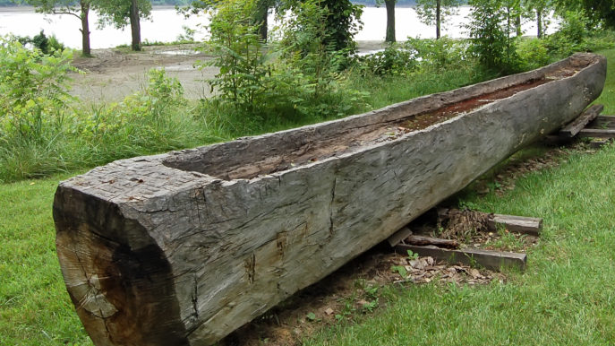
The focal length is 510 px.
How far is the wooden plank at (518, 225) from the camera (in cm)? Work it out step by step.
Opposite edges: (488, 222), (542, 227)
True size ≈ 35.8 cm
Apparent size = √((542 - 488)² + (227 - 222)²) = 54 px
Distance = focal length · true size / apparent size = 510 · 35.8 / 54 = 338.1 cm
